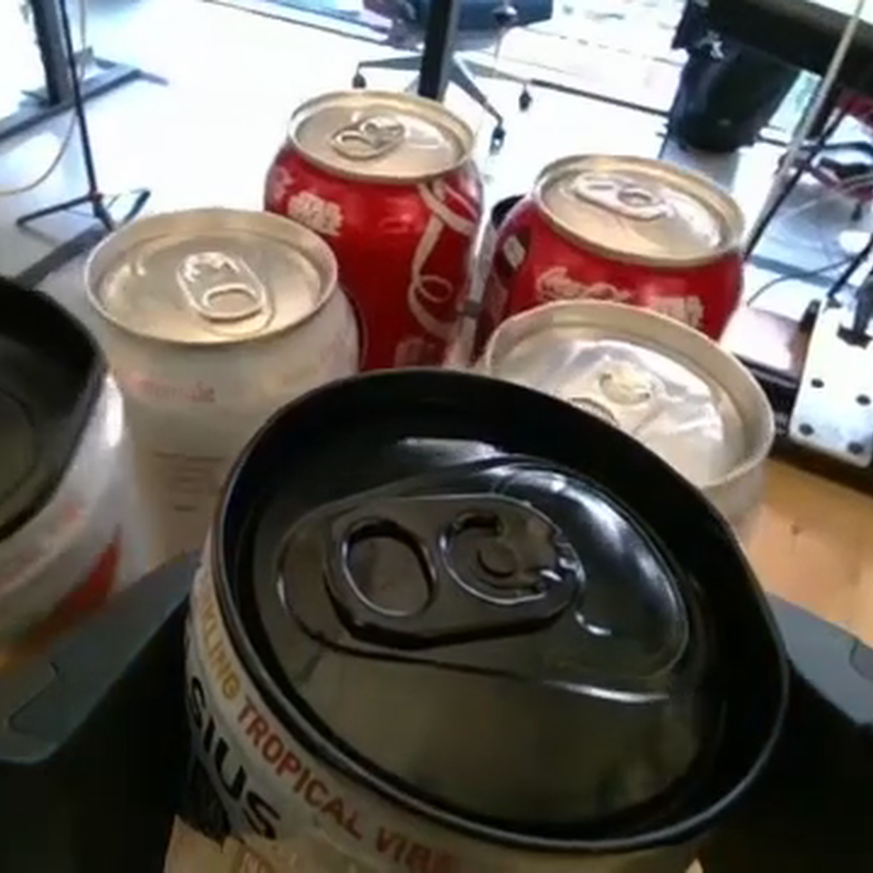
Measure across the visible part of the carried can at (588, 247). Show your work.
Actual span ~ 5.9 cm
Edge pixels: (495, 247), (740, 247)
Span in pixels = 740 - 495 = 245 px
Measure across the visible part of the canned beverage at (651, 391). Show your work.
Actual span ~ 5.3 cm
Edge pixels: (527, 311), (764, 463)
Span in pixels = sqrt((764 - 527)**2 + (463 - 311)**2) = 282 px
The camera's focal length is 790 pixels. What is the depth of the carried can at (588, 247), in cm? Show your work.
Distance from the camera = focal length * actual span / span in pixels = 790 * 5.9 / 245 = 19.0 cm
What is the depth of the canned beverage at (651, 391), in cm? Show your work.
Distance from the camera = focal length * actual span / span in pixels = 790 * 5.3 / 282 = 14.8 cm
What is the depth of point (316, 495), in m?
0.08
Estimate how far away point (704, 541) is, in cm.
7.8
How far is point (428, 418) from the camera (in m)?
0.09
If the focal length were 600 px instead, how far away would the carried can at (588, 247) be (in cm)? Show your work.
Distance from the camera = focal length * actual span / span in pixels = 600 * 5.9 / 245 = 14.4 cm
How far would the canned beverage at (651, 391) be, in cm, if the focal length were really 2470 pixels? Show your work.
Distance from the camera = focal length * actual span / span in pixels = 2470 * 5.3 / 282 = 46.4 cm
